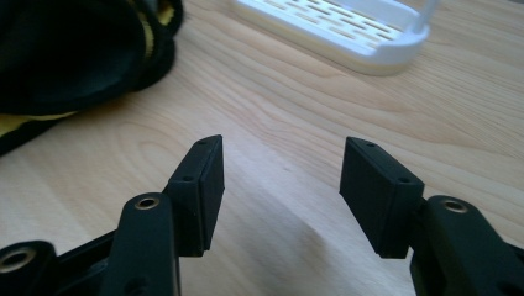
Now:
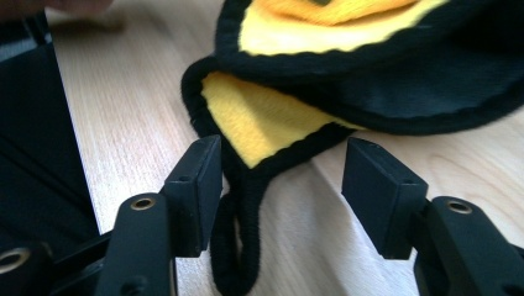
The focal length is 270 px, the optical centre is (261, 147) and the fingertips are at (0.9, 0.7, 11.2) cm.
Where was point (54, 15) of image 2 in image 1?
out of view
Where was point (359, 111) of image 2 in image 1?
[60, 103]
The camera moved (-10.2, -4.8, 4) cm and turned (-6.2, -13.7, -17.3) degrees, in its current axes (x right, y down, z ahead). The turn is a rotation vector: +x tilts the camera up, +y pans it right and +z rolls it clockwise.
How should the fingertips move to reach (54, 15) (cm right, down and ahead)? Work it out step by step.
In image 1: out of view, so can't triangulate
Estimated depth: about 17.4 cm
Right of the camera: about -13.5 cm
Down from the camera: about -8.7 cm
From the fingertips = (right, down, depth) - fingertips = (-13.5, -8.7, 17.4) - (0.9, 0.7, 11.2) = (-14.4, -9.4, 6.2) cm
Between the fingers? no
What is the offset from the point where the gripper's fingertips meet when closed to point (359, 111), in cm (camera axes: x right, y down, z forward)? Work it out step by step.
In image 1: (60, 103)
Lens distortion: small
Corrected for the turn = (60, 103) rotated by (6.2, 13.7, 17.3) degrees = (164, 36)
Disparity in x = 164 - 359 = -195 px
Pixels from centre = 164 - 261 = -97 px
Depth = (focal length * move right - pixels from centre * move ahead) / disparity = (270 * (-10.2) - (-97) * 4) / (-195) = (-2754 - (-388)) / (-195) = -2366 / (-195) = 12.1 cm
Right of the camera = (x - centre x) * depth / focal length = (359 - 261) * 12.1 / 270 = 4.4 cm
Down from the camera = (y - centre y) * depth / focal length = (111 - 147) * 12.1 / 270 = -1.6 cm
From the fingertips = (right, down, depth) - fingertips = (4.4, -1.6, 12.1) - (0.9, 0.7, 11.2) = (3.5, -2.3, 0.9) cm
Between the fingers? no
